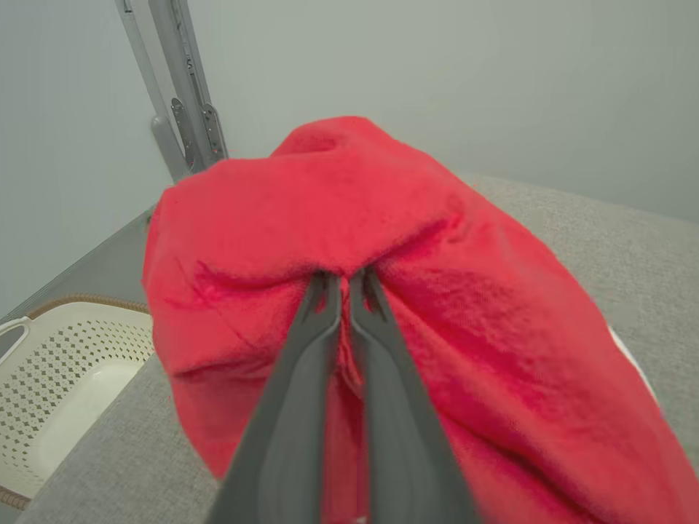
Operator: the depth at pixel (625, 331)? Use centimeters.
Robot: 20.1 cm
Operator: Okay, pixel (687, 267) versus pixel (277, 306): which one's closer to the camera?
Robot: pixel (277, 306)
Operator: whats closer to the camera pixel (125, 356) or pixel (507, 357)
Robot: pixel (507, 357)
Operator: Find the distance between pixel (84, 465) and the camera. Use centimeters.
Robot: 17.2 cm
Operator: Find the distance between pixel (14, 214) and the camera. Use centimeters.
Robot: 50.7 cm
